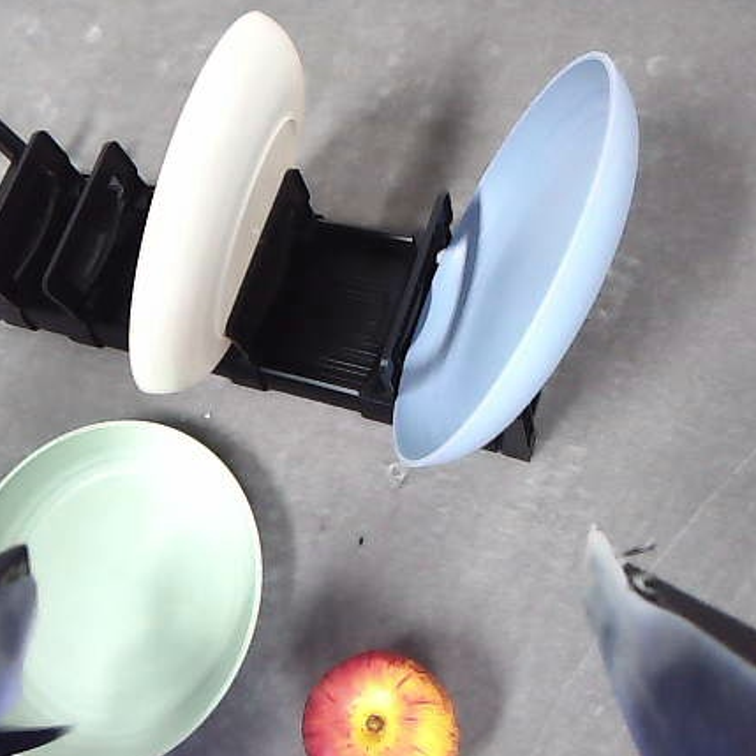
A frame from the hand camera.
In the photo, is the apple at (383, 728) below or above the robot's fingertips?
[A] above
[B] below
B
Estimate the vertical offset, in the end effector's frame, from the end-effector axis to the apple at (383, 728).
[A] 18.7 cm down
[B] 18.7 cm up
A
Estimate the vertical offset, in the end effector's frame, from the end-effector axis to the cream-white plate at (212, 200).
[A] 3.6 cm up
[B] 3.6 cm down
A
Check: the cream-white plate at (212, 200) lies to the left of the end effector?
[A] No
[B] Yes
B
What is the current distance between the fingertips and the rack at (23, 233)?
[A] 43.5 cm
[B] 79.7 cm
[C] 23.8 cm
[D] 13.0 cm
A
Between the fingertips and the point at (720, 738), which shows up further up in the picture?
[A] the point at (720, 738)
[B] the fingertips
B
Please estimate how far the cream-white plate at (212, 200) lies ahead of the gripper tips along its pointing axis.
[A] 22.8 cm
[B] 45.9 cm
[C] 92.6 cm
A
